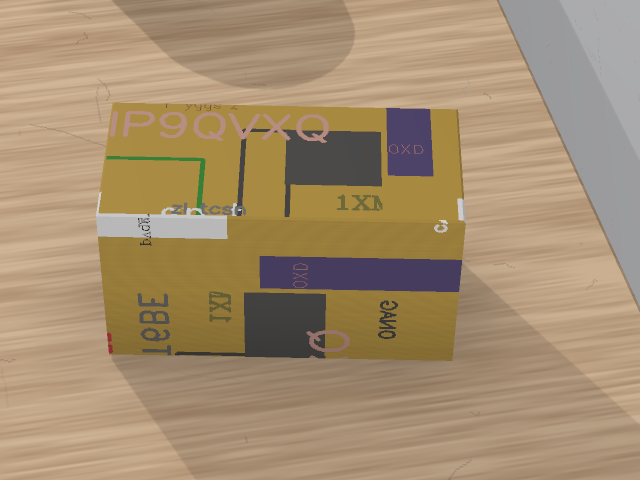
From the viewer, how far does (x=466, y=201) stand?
739 millimetres

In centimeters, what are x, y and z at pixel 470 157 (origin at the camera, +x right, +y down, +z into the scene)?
(6.3, -3.4, 75.9)

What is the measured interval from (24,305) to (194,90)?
0.14 m

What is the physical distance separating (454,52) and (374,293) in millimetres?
193

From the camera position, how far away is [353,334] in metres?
0.67

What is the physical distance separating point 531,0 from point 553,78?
0.05 m

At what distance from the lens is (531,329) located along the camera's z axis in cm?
68.8

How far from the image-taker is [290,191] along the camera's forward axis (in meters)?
0.64

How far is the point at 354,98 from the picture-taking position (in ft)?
2.58

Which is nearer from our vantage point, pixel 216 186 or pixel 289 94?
pixel 216 186

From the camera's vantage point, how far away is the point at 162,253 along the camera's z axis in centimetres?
63.8

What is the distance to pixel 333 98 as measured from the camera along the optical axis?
78.5 cm

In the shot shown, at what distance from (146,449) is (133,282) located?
0.06 m

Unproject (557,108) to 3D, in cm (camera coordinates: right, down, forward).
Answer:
(12.2, -6.7, 93.2)

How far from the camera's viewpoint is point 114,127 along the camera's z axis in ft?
2.16

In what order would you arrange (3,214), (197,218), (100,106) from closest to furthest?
1. (197,218)
2. (3,214)
3. (100,106)

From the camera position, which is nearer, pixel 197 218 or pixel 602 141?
pixel 197 218
